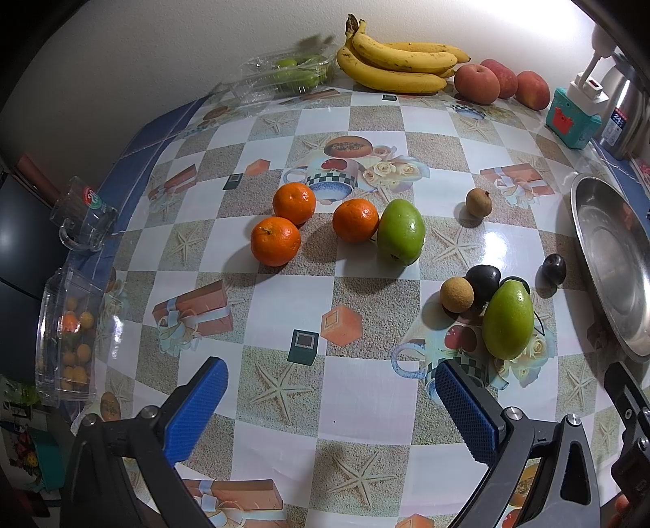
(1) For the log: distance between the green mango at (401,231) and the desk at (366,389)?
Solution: 110 mm.
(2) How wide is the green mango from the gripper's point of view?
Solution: 33 mm.
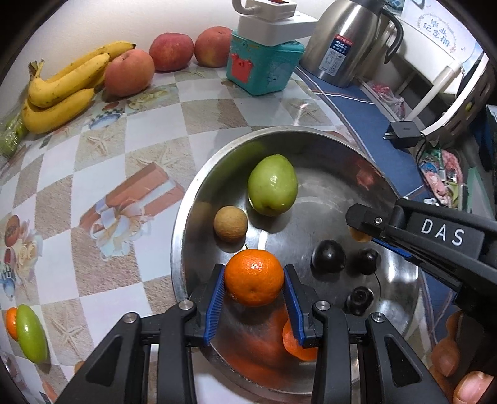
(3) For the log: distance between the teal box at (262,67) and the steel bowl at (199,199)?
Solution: 182 mm.
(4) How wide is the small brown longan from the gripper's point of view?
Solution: 24 mm.
